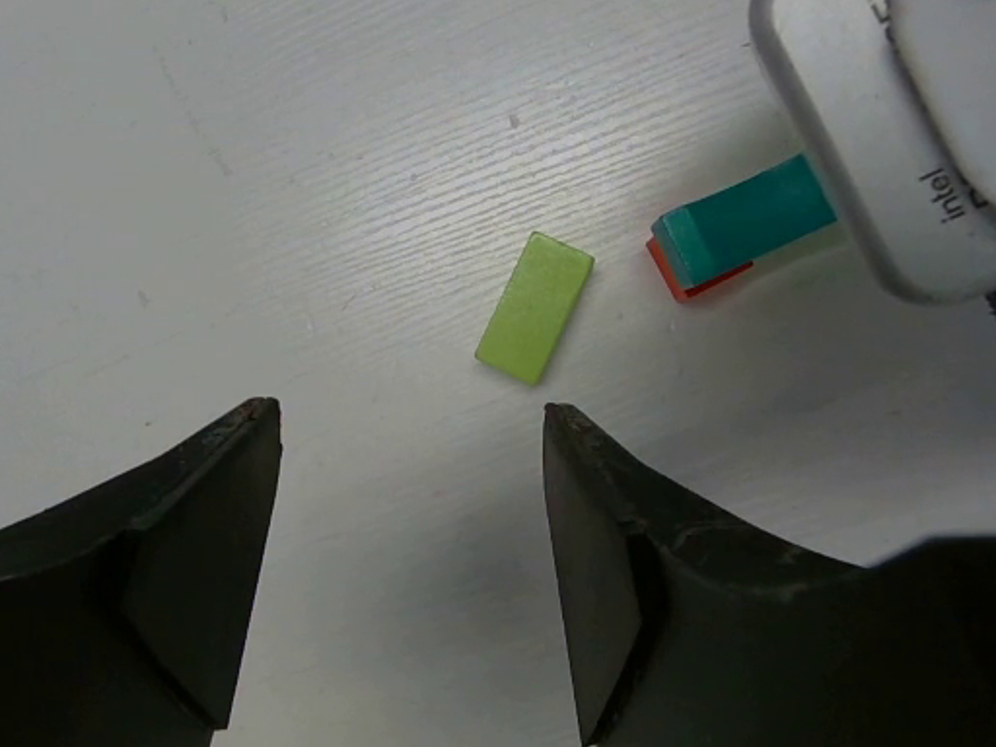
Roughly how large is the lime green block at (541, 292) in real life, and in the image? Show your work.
Physical size: about 4.8 cm
Edges: (505, 370), (564, 245)
Size in pixels = sqrt((564 - 505)^2 + (370 - 245)^2) = 138 px
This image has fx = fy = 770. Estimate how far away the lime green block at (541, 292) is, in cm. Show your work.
Distance from the camera = focal length * physical size / size in pixels = 770 * 4.8 / 138 = 26.8 cm
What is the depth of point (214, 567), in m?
0.110
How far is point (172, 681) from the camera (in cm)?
9.3
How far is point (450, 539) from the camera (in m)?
0.297
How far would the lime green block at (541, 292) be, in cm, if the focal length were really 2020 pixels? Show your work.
Distance from the camera = focal length * physical size / size in pixels = 2020 * 4.8 / 138 = 70.3 cm
